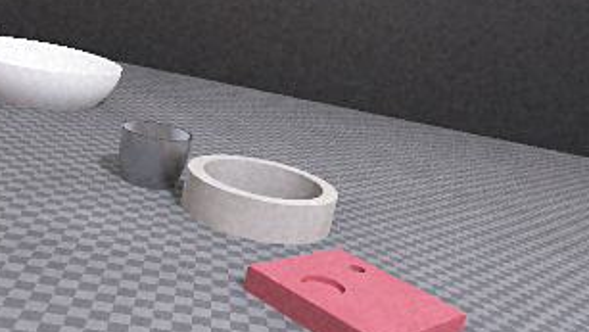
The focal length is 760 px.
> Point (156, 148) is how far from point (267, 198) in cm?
About 8 cm
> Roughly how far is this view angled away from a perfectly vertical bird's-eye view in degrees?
About 76 degrees
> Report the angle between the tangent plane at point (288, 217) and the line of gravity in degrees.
About 0 degrees
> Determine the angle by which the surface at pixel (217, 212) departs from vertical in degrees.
About 0 degrees
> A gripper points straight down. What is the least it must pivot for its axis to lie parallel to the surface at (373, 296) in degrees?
About 90 degrees
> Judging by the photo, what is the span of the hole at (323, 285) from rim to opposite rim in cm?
About 2 cm
